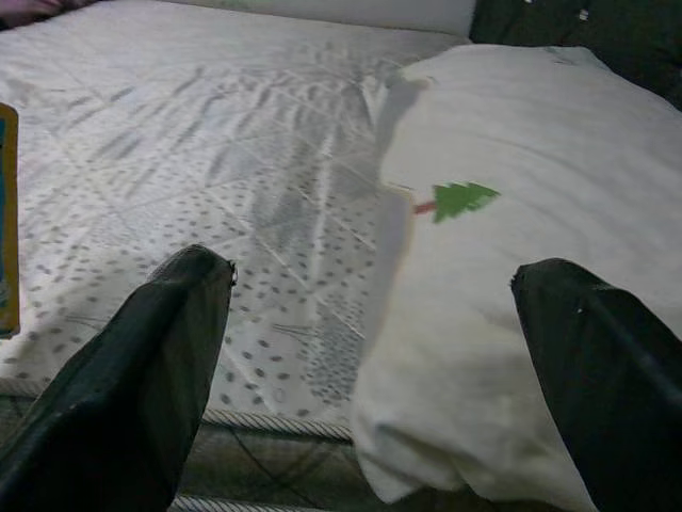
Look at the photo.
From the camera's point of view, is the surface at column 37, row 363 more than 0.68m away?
Nope
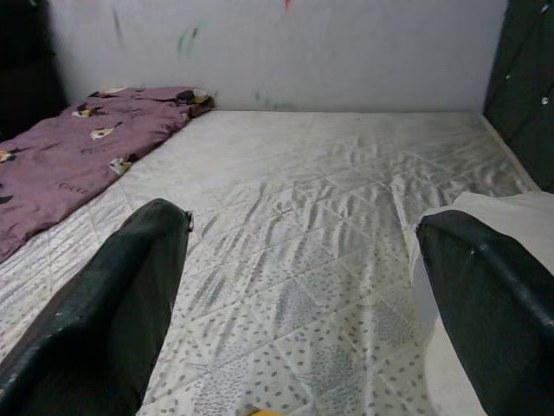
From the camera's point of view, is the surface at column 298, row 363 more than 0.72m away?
Nope
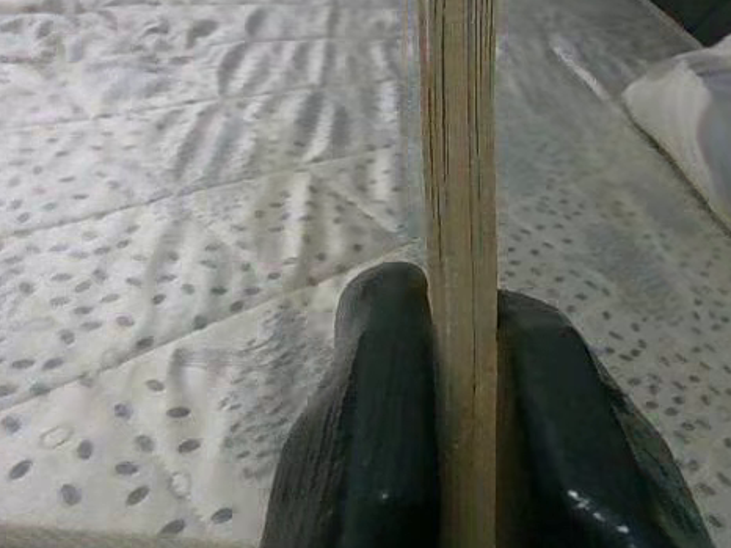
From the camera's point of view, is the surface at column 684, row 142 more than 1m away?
Nope
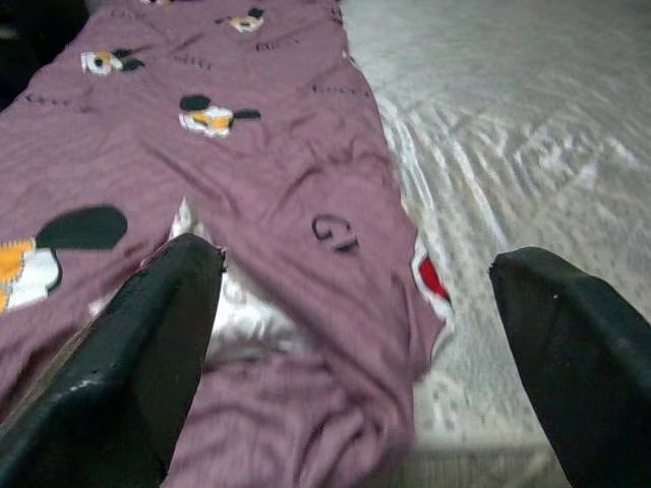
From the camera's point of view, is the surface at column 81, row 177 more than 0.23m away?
Yep
